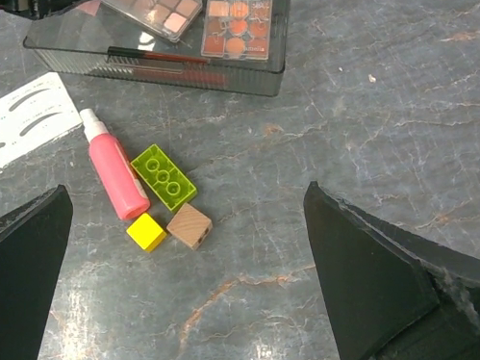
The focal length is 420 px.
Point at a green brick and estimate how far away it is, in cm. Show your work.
Position in the image: (168, 183)
Edges: (151, 189), (176, 167)
Apparent span = sqrt((176 - 151)^2 + (189 - 167)^2) = 33 px
Real span ≈ 3.3 cm
Distance from the camera = focal length * real span / apparent span = 420 * 3.3 / 33 = 42.0 cm
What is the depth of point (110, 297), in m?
0.39
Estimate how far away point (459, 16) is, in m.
0.46
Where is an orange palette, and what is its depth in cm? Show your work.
Position in the image: (240, 12)
Edges: (206, 24), (270, 27)
Apparent span = sqrt((270 - 206)^2 + (27 - 24)^2) = 64 px
Real span ≈ 6.3 cm
Distance from the camera = focal length * real span / apparent span = 420 * 6.3 / 64 = 41.3 cm
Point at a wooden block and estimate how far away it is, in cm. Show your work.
Position in the image: (189, 228)
Edges: (175, 215), (204, 236)
Apparent span = sqrt((204 - 175)^2 + (236 - 215)^2) = 36 px
Real span ≈ 3.2 cm
Distance from the camera = focal length * real span / apparent span = 420 * 3.2 / 36 = 37.3 cm
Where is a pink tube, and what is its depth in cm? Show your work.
Position in the image: (120, 183)
Edges: (96, 169), (125, 156)
Apparent span = sqrt((125 - 96)^2 + (169 - 156)^2) = 32 px
Real span ≈ 3.1 cm
Distance from the camera = focal length * real span / apparent span = 420 * 3.1 / 32 = 40.7 cm
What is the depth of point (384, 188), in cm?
40.0
